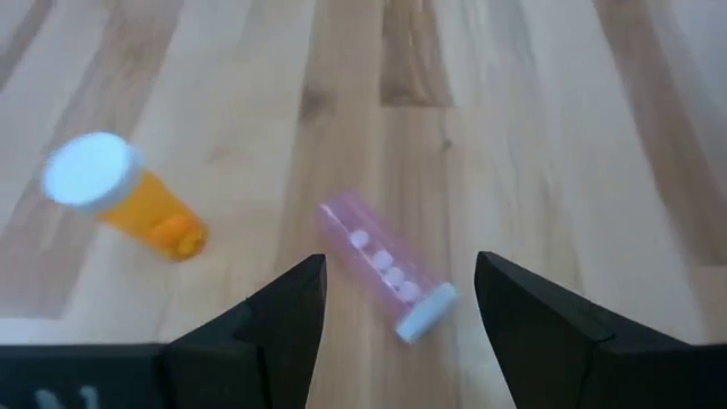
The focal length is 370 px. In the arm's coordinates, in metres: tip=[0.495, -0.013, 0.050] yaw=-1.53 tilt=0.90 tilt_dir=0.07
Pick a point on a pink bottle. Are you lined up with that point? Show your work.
Pink bottle: pixel (385, 264)
Spot straight below the gripper: (399, 311)
Offset right in the image ≈ -0.004 m
Offset up in the image ≈ 0.020 m
Image right, in the arm's axes = (cos(yaw), sin(yaw)) = (cos(-1.53), sin(-1.53)) = (0.041, -0.999)
Image up, in the arm's axes = (-sin(yaw), cos(yaw)) = (0.999, 0.041)
Move = offset right · image right + offset up · image up = -0.004 · (0.041, -0.999) + 0.020 · (0.999, 0.041) = (0.020, 0.005) m
Goal = tip + move = (0.495, -0.013) + (0.020, 0.005) = (0.515, -0.008) m
Length of the move = √(0.020² + 0.005²) = 0.021 m
Lined up (within 0.02 m)? 0.021 ≥ 0.02, so no
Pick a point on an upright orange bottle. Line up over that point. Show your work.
Upright orange bottle: pixel (126, 198)
Spot straight below the gripper: (399, 311)
Offset right in the image ≈ -0.087 m
Offset up in the image ≈ 0.023 m
Image right, in the arm's axes = (cos(yaw), sin(yaw)) = (cos(-1.53), sin(-1.53)) = (0.041, -0.999)
Image up, in the arm's axes = (-sin(yaw), cos(yaw)) = (0.999, 0.041)
Move = offset right · image right + offset up · image up = -0.087 · (0.041, -0.999) + 0.023 · (0.999, 0.041) = (0.019, 0.088) m
Goal = tip + move = (0.495, -0.013) + (0.019, 0.088) = (0.514, 0.075) m
Length of the move = √(0.019² + 0.088²) = 0.090 m
Already lined up (within 0.02 m)? 0.090 ≥ 0.02, so no
